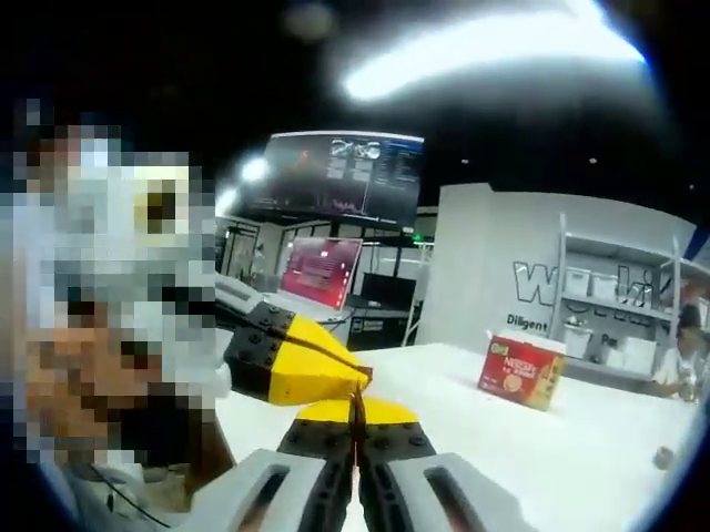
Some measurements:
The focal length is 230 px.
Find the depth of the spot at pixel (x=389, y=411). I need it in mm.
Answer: Approximately 91 mm
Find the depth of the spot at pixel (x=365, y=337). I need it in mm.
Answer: Approximately 2503 mm
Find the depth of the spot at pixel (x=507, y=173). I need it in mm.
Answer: Approximately 2116 mm
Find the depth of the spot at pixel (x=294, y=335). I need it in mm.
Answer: Approximately 113 mm
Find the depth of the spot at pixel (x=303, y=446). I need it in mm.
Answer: Approximately 65 mm
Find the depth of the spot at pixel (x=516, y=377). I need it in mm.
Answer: Approximately 504 mm
